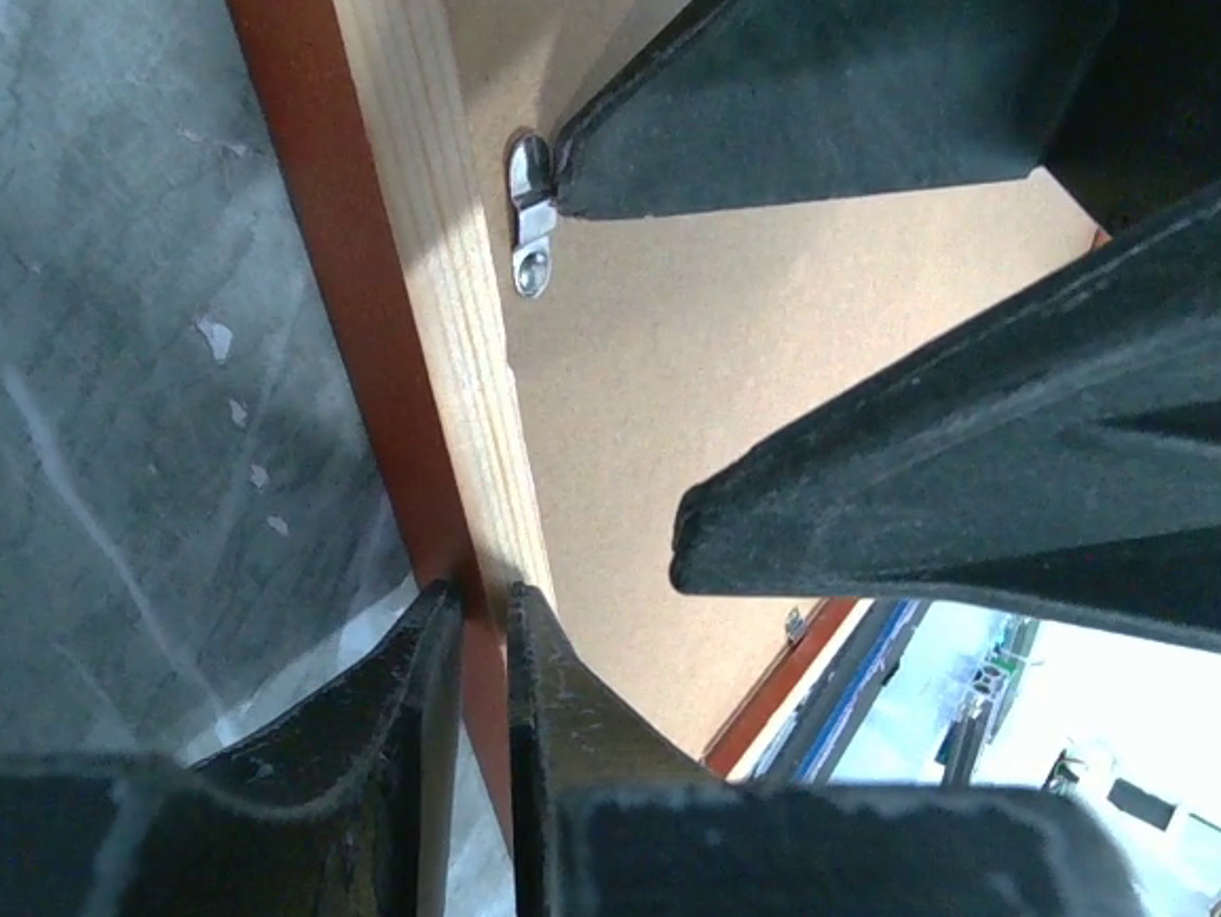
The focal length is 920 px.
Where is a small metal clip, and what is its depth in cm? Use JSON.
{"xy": [527, 159], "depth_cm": 12.8}
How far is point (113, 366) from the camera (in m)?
0.102
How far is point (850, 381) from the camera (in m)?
0.254
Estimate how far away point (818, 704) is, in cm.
41.1
